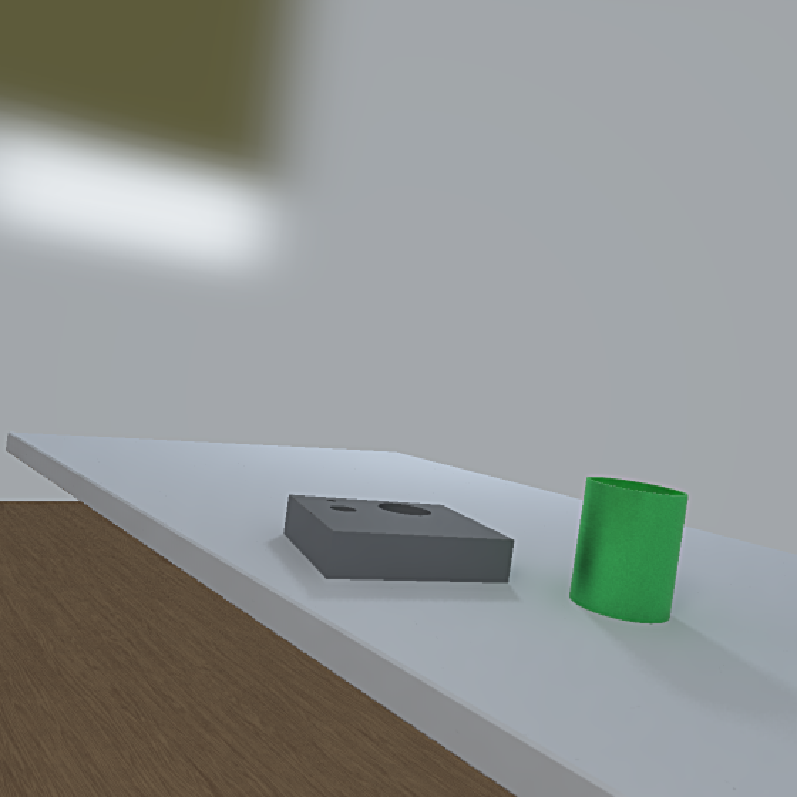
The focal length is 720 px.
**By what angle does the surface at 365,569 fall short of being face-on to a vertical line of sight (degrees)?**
90

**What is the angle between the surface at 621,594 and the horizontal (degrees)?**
90

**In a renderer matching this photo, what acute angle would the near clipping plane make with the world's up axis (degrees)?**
1

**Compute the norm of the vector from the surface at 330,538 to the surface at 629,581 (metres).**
0.23

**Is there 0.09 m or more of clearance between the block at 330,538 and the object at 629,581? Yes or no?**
No

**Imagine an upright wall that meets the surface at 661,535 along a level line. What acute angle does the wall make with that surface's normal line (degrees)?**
90

